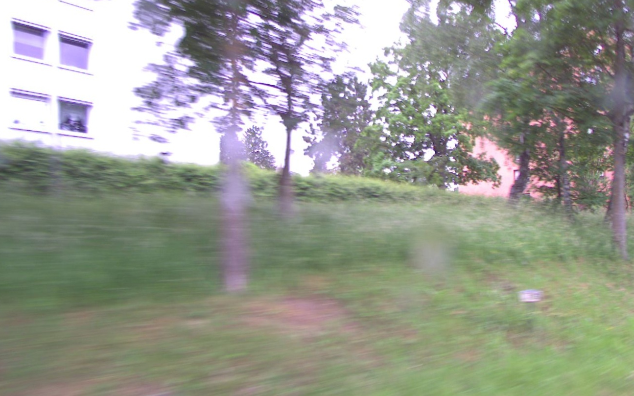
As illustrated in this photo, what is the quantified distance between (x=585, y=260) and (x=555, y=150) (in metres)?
7.99

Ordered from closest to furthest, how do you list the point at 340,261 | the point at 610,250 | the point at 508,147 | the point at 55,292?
the point at 55,292, the point at 340,261, the point at 610,250, the point at 508,147

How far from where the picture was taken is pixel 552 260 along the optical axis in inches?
377

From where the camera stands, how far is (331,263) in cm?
687

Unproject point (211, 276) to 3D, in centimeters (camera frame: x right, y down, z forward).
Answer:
(-114, 83, 541)

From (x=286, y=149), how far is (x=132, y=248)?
431 centimetres

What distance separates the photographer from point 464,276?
300 inches

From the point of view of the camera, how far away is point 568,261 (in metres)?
9.80

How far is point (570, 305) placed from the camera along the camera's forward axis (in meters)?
7.57

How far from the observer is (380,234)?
25.3ft

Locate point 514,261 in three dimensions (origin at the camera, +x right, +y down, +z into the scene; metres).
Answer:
(3.71, 1.14, 8.76)

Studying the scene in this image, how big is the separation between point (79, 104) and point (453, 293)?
65.6 feet

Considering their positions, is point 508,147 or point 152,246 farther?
point 508,147

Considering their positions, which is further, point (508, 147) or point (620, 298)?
point (508, 147)

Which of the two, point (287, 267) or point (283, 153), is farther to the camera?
point (283, 153)

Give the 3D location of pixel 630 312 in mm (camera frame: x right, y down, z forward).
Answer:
(5414, 1894, 7843)

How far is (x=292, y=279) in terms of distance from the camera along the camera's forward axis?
6.17 metres

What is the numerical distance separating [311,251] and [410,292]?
5.01 ft

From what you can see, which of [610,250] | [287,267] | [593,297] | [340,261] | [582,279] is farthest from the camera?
[610,250]

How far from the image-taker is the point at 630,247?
456 inches

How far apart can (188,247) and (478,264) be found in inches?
194

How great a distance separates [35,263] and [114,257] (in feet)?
2.22

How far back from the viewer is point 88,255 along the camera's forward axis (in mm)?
5593
